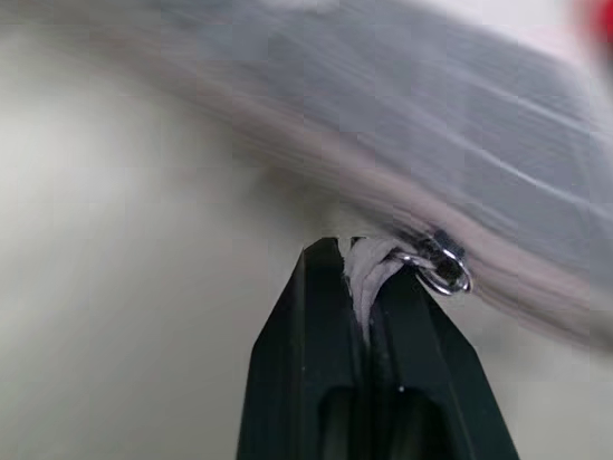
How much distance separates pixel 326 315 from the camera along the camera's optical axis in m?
0.065

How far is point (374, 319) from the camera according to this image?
0.068 metres

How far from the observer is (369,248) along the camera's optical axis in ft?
0.259

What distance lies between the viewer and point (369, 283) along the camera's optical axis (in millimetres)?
73

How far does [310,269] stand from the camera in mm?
72

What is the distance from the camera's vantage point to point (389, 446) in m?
0.063

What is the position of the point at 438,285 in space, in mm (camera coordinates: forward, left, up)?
(81, -24, -10)

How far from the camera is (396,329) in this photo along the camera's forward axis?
6.5 centimetres

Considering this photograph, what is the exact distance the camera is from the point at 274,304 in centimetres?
8.0

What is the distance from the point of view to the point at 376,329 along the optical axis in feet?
0.217
